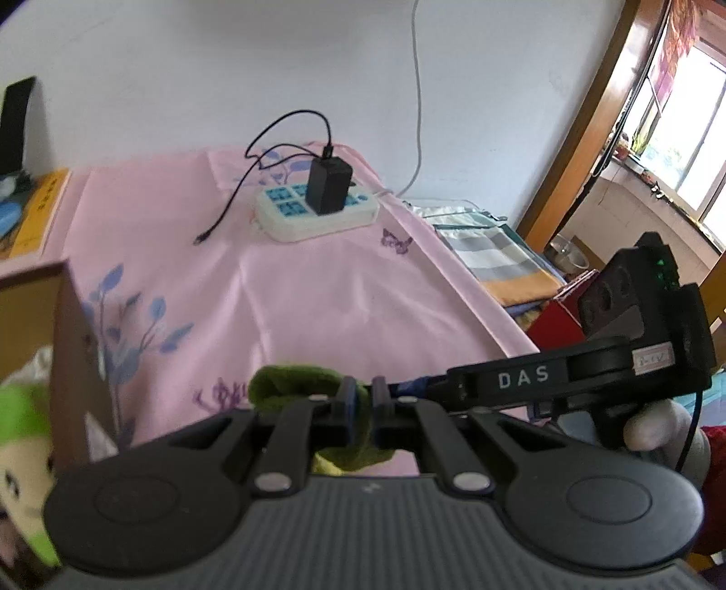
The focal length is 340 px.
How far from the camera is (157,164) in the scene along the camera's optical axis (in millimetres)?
464

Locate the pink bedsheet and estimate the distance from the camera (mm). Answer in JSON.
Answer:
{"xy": [318, 291], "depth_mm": 368}

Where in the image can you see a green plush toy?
(291,386)

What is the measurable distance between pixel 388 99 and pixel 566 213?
4.034ft

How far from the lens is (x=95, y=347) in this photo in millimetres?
198

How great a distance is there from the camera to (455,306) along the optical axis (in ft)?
1.348

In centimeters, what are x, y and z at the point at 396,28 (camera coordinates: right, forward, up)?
(4.5, 53.0, 56.6)

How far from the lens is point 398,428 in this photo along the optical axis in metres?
0.097

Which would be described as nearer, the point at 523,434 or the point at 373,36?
the point at 523,434

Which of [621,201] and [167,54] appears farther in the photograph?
[621,201]

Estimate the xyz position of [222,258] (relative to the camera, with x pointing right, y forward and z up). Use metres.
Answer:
(-0.175, 0.359, 0.049)

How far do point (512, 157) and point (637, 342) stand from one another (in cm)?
112.1

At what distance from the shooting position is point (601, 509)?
4.5 cm

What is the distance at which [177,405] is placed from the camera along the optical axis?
0.748 feet

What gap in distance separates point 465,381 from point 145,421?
239 millimetres

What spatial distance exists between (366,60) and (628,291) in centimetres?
66.6

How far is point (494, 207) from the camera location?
3.971 ft

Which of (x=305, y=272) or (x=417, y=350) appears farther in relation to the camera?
(x=305, y=272)

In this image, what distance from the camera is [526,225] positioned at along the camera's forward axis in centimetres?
139.0
